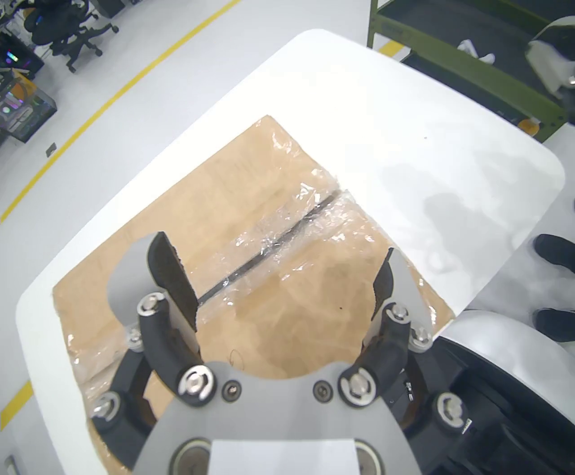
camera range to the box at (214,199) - 20.9 centimetres.
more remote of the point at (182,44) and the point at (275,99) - The point at (182,44).
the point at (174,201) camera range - 21.8 centimetres.
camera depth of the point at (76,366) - 18.9 centimetres.
